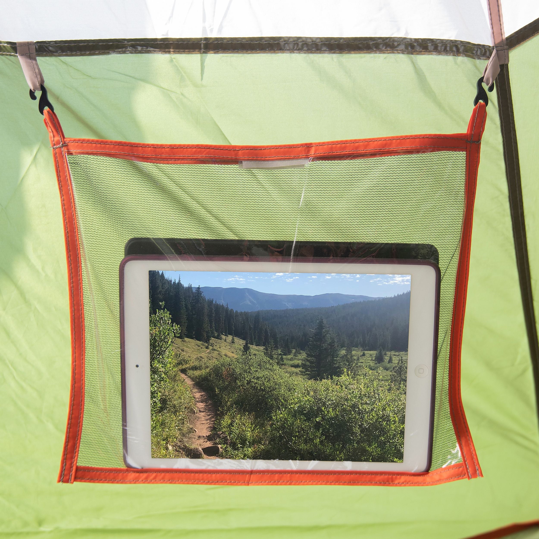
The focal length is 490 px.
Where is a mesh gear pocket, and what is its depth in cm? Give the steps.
Position in the image: (258, 213)
Edge pixels: (70, 290), (468, 226)
Span in pixels = √((468 − 70)² + (290 − 226)²) = 403 px
Actual span ≈ 26.3 cm
Distance = focal length × actual span ÷ span in pixels = 490 × 26.3 ÷ 403 = 32.0 cm
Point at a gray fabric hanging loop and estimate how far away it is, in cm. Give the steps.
Position in the image: (29, 65)
Edge pixels: (22, 41), (37, 90)
Span in pixels = √((37 − 22)² + (90 − 41)²) = 51 px
Actual span ≈ 3.3 cm
Distance = focal length × actual span ÷ span in pixels = 490 × 3.3 ÷ 51 = 31.7 cm
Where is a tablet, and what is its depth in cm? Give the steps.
Position in the image: (277, 361)
Edge pixels: (122, 359), (434, 364)
Span in pixels = √((434 − 122)² + (364 − 359)²) = 312 px
Actual span ≈ 20.4 cm
Distance = focal length × actual span ÷ span in pixels = 490 × 20.4 ÷ 312 = 32.0 cm
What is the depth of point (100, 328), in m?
0.326
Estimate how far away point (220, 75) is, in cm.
33.1
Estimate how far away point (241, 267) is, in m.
0.319
